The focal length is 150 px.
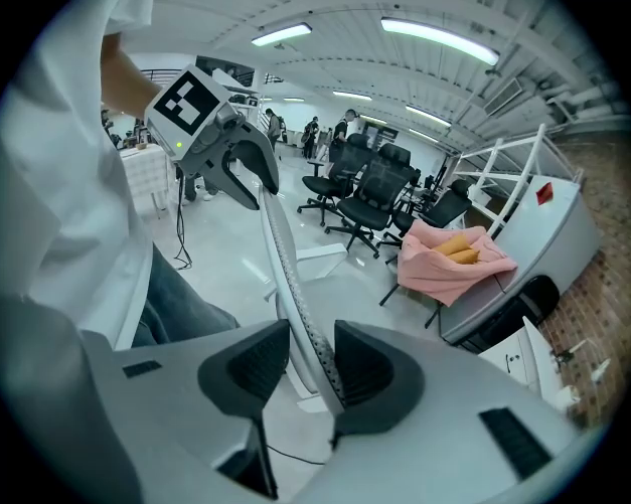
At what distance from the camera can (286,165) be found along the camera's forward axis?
3753mm

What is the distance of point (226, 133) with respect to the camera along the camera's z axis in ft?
0.473

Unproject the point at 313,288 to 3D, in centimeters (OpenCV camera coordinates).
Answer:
(-1.6, 29.1, 120.9)

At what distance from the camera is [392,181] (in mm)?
1431

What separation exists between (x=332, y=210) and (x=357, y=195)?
17.97 inches

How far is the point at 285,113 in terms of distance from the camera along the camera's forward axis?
4331mm

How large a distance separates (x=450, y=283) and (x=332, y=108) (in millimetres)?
5657

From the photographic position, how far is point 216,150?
14.7 cm

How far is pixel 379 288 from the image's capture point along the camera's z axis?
53.64 inches

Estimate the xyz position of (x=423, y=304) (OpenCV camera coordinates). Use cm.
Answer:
(108.3, 53.4, 131.9)

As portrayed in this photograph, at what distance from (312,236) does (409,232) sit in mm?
989

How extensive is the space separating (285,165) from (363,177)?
3010mm

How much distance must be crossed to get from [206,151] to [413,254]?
4.006 feet

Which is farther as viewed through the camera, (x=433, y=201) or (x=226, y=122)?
(x=433, y=201)

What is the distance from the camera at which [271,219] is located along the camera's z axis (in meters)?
0.163

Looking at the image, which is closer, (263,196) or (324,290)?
(263,196)

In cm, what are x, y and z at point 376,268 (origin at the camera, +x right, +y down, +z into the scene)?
(65.0, 17.3, 155.3)

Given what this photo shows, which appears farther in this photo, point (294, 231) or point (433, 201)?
point (433, 201)

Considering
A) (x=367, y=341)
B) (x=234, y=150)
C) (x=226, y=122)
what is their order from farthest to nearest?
(x=234, y=150), (x=226, y=122), (x=367, y=341)

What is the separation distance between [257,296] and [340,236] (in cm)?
116.1

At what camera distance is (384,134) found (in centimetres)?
402.6

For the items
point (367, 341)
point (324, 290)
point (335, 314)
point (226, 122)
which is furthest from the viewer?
point (324, 290)

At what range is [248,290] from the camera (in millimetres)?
1066
